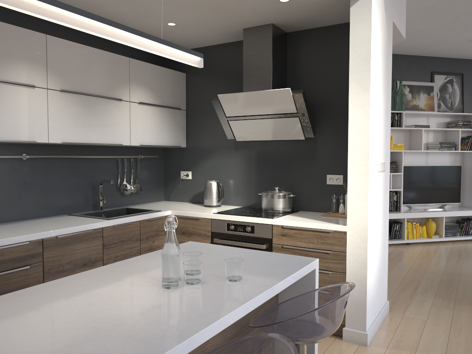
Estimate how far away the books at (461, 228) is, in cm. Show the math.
Edge pixels: (457, 219), (464, 235)
Real size: about 27.4 cm
Apparent size = sqrt((464 - 457)^2 + (235 - 219)^2) = 17 px
Focal length: about 410 px
Depth = focal length * real size / apparent size = 410 * 27.4 / 17 = 660.8 cm
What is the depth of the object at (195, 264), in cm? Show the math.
Edge pixels: (162, 259), (242, 259)
Real size: about 32.0 cm
Apparent size = 242 - 162 = 80 px
Depth = focal length * real size / apparent size = 410 * 32.0 / 80 = 164.0 cm
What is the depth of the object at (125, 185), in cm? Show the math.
Edge pixels: (126, 157), (126, 195)
Real size: about 38.0 cm
Apparent size = 195 - 157 = 38 px
Depth = focal length * real size / apparent size = 410 * 38.0 / 38 = 410.0 cm
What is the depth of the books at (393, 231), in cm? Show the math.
Edge pixels: (393, 221), (392, 239)
Real size: about 28.7 cm
Apparent size = sqrt((393 - 392)^2 + (239 - 221)^2) = 18 px
Depth = focal length * real size / apparent size = 410 * 28.7 / 18 = 653.7 cm
